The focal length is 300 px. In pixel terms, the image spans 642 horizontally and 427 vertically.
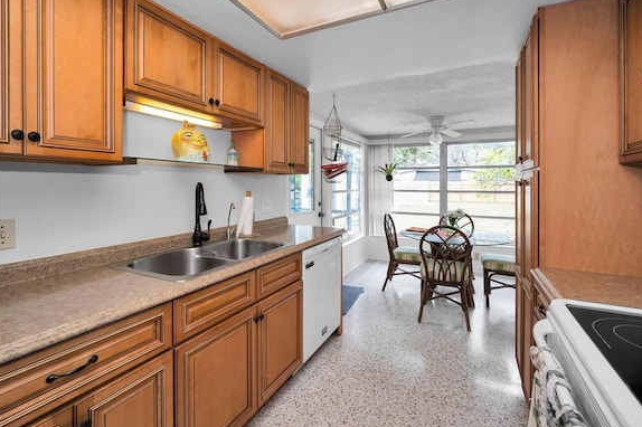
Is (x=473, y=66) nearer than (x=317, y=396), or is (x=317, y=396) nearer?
(x=317, y=396)

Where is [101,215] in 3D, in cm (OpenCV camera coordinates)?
(-110, 1, 154)

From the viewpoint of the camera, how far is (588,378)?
2.48 ft

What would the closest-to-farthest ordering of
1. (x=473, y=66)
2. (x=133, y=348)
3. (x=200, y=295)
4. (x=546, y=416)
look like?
(x=546, y=416), (x=133, y=348), (x=200, y=295), (x=473, y=66)

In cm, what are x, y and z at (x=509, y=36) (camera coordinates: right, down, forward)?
(112, -105, 177)

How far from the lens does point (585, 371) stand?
778mm

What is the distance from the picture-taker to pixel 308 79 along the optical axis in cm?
257

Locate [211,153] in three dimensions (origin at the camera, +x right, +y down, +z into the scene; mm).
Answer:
(-800, -441, 2229)

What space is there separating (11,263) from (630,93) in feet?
8.80

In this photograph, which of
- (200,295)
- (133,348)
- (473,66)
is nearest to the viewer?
(133,348)

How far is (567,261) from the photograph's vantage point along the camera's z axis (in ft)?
4.94

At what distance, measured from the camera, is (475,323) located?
2993mm

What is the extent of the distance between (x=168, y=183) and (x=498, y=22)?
212 centimetres

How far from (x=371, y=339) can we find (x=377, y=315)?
1.65 ft

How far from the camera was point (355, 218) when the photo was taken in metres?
5.43

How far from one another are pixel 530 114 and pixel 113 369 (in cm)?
217

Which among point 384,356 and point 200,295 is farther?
point 384,356

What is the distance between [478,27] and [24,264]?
8.13 ft

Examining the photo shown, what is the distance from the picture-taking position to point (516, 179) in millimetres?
2107

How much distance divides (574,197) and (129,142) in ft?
7.64

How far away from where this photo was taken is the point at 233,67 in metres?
1.95

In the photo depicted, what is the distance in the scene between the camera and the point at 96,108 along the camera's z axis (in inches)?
49.4
